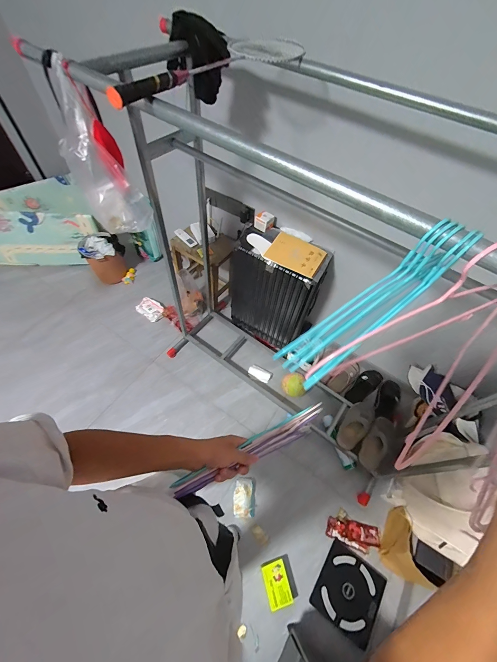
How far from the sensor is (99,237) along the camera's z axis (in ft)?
6.29

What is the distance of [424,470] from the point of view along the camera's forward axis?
112.0 cm

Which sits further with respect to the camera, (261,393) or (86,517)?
(261,393)

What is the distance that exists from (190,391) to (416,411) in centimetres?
131.4

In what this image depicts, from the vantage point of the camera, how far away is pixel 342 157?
51.19 inches

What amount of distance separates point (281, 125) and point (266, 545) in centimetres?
194.2

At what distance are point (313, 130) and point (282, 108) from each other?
17.4 centimetres

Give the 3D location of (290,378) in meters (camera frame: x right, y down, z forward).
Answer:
(0.249, 0.280, 1.591)

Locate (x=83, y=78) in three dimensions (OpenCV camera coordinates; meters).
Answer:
(-0.395, -0.606, 0.647)

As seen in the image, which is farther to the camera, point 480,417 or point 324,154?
point 324,154

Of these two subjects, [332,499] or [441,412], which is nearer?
[441,412]

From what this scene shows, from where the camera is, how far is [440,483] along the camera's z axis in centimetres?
107.3

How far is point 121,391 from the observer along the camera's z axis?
164.3 cm

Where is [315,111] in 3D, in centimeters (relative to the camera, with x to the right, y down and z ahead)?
(27.7, -91.4, 112.4)

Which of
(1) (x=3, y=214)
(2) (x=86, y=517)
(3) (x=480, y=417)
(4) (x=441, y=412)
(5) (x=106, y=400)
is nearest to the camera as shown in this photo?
(2) (x=86, y=517)

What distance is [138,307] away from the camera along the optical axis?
1.94 meters

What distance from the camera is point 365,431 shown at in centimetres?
143.8

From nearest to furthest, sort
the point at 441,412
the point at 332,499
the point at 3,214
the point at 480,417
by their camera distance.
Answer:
the point at 480,417 < the point at 441,412 < the point at 332,499 < the point at 3,214

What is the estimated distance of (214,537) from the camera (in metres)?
0.49

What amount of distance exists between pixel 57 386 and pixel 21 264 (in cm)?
118.2

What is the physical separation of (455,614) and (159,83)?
90.1 centimetres

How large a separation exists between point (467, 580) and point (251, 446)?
366 mm

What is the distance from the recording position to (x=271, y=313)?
161.3cm
